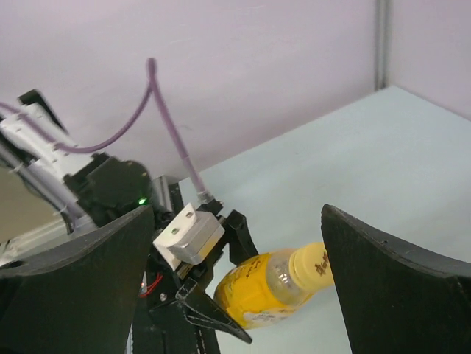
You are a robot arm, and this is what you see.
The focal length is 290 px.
Is the yellow cap at pixel 310,265 most distant from the left or right edge of the photo?
[1] left
[2] right
Answer: [1] left
Pushing it away from the image centre, which direction does the yellow cap at pixel 310,265 go: left or right?
[1] right
[2] left
Answer: [1] right
